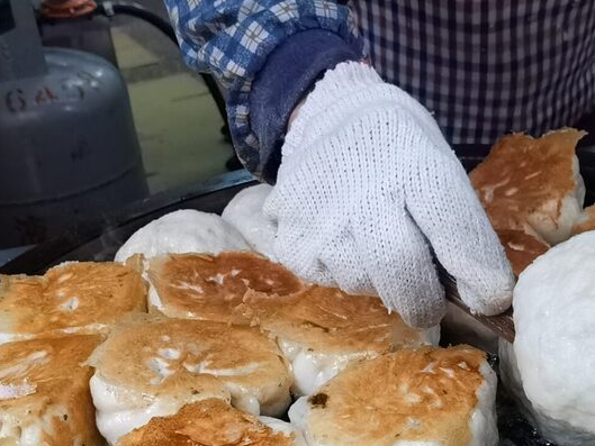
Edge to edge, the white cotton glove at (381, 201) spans one hundred eight millimetres.
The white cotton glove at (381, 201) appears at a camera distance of five hundred sixty-six millimetres.
